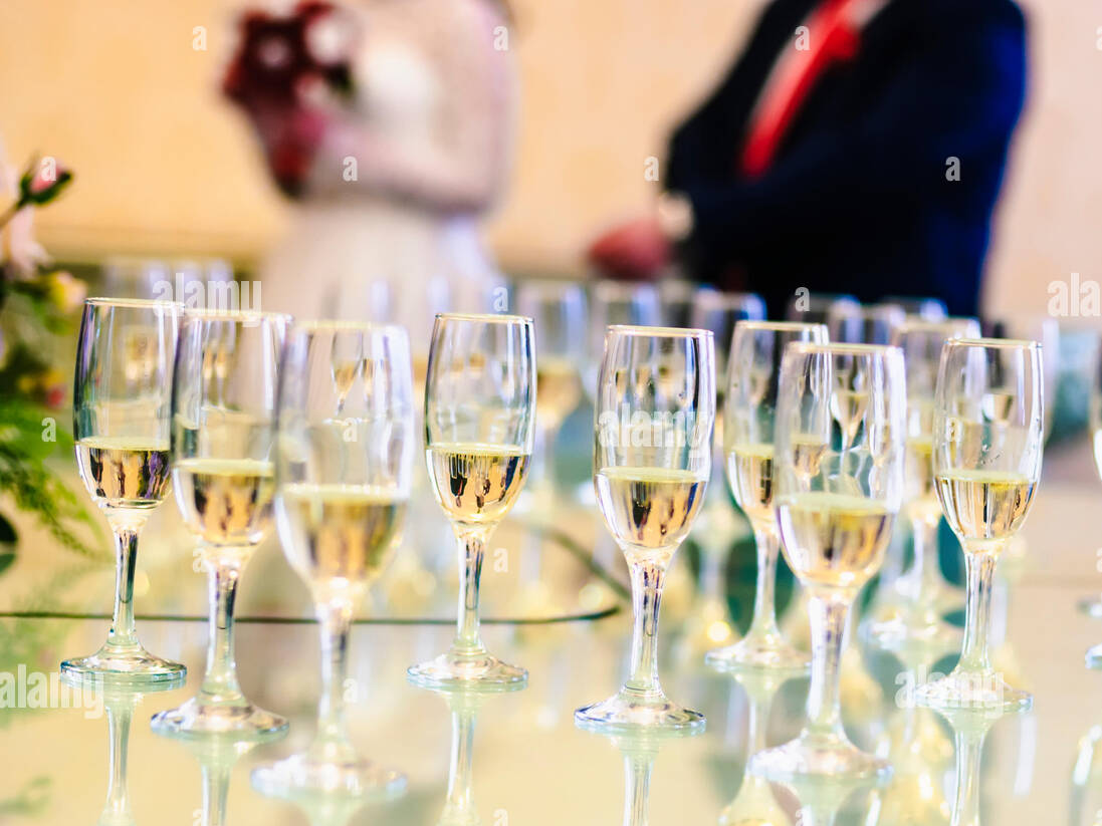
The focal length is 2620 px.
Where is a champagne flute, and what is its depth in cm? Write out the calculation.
Location: (341, 521)
Endpoints: (325, 795), (349, 325)
Span in the image = √((349 − 325)² + (795 − 325)²) = 471 px
Actual span ≈ 19.4 cm
Depth = focal length × actual span ÷ span in the image = 2620 × 19.4 ÷ 471 = 107.9 cm
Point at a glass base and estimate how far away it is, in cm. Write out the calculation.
Location: (325, 779)
Endpoints: (249, 777), (406, 782)
Span in the image = √((406 − 249)² + (782 − 777)²) = 157 px
Actual span ≈ 6.5 cm
Depth = focal length × actual span ÷ span in the image = 2620 × 6.5 ÷ 157 = 108.5 cm
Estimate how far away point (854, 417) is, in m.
1.159
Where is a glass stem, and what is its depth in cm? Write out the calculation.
Location: (334, 686)
Endpoints: (331, 762), (336, 600)
Span in the image = √((336 − 331)² + (762 − 600)²) = 162 px
Actual span ≈ 6.8 cm
Depth = focal length × actual span ÷ span in the image = 2620 × 6.8 ÷ 162 = 110.0 cm
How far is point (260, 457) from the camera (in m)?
1.153
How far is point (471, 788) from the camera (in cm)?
109.9
